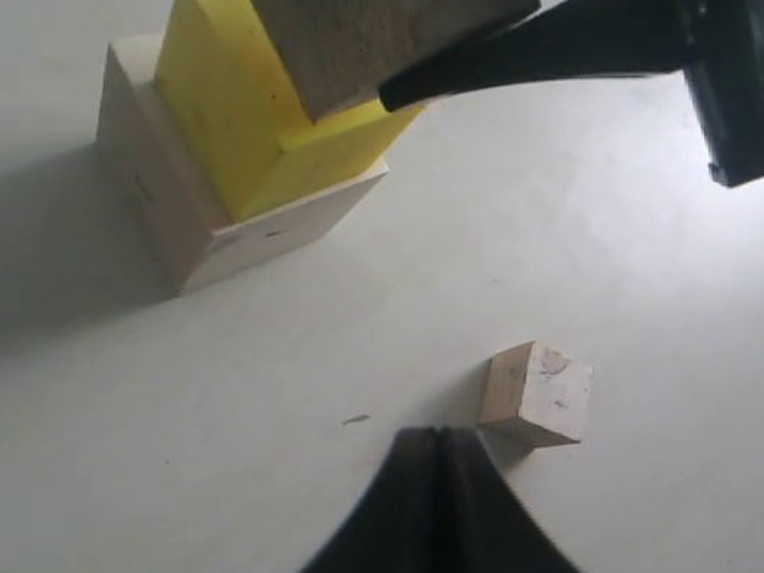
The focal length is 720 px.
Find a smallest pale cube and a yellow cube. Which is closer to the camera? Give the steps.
Smallest pale cube: at (535, 402), depth ≈ 34.9 cm
Yellow cube: at (266, 155), depth ≈ 22.0 cm
Comparison: 22.0 < 34.9
Answer: yellow cube
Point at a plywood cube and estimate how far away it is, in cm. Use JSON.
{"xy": [344, 29], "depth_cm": 17.6}
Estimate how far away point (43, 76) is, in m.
0.322
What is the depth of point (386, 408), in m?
0.353
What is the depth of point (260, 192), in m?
0.238
